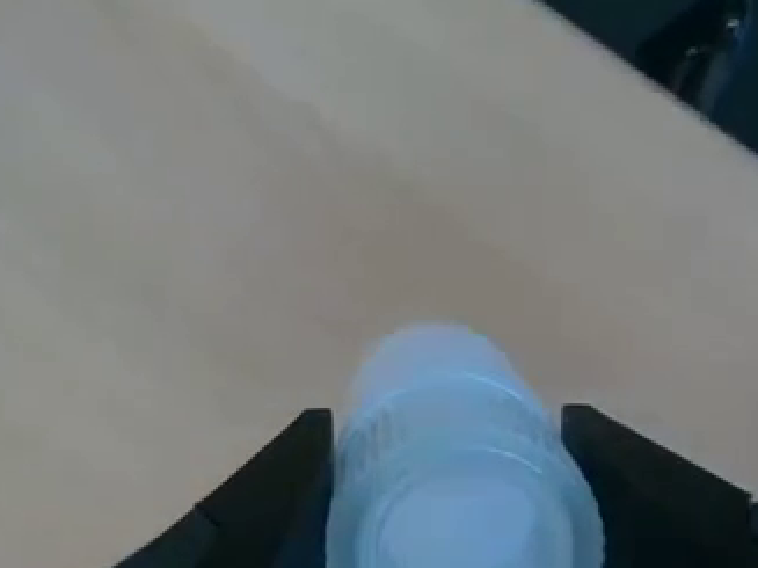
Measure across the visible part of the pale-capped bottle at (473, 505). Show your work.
True size ≈ 3.0 cm
Edge pixels: (333, 491), (600, 519)
Apparent size = √((600 − 333)² + (519 − 491)²) = 268 px
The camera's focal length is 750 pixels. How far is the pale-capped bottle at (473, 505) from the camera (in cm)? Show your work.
Depth = focal length × true size ÷ apparent size = 750 × 3.0 ÷ 268 = 8.4 cm
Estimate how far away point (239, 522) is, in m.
0.071
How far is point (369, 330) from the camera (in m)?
0.181
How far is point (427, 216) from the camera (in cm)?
17.6
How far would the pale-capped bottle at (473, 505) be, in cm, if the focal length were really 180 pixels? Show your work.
Depth = focal length × true size ÷ apparent size = 180 × 3.0 ÷ 268 = 2.0 cm
